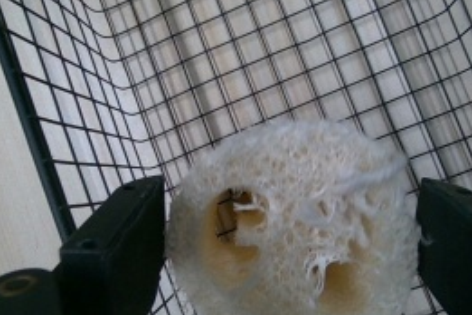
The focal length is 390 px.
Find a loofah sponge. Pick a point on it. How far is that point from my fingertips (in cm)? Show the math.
Where the fingertips would meet: at (281, 202), depth ≈ 11.2 cm
Loofah sponge: at (292, 232), depth ≈ 8.5 cm
Forward = object depth - fingertip depth = 8.5 - 11.2 = -2.7 cm
Right of the fingertips ≈ 0.0 cm
Down from the fingertips ≈ 0.5 cm
Straight-line distance = sqrt(forward^2 + right^2 + down^2) = sqrt((-2.7)^2 + 0.0^2 + 0.5^2) = 2.7 cm
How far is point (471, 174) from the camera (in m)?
0.169
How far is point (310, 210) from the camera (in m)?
0.085
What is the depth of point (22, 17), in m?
0.191
